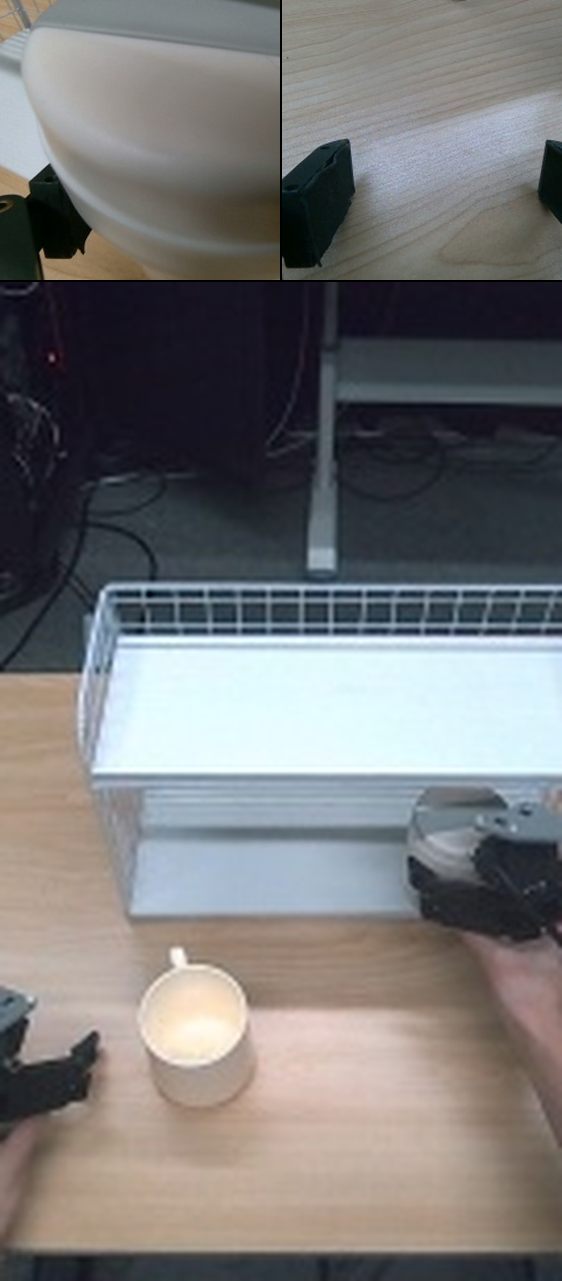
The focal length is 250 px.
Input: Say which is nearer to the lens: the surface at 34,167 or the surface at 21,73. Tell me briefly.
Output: Closer: the surface at 34,167
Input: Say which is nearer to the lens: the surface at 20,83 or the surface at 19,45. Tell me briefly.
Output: Closer: the surface at 20,83
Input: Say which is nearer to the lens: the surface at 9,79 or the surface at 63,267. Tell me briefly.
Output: Closer: the surface at 63,267
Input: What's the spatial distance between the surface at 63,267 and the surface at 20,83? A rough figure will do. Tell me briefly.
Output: approx 17 centimetres
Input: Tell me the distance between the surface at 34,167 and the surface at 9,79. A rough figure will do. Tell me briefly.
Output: Roughly 12 centimetres in a straight line.
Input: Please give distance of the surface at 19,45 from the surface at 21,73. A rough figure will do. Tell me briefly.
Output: About 6 centimetres, straight-line.
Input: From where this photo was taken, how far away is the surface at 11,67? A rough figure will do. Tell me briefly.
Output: Approximately 28 centimetres.
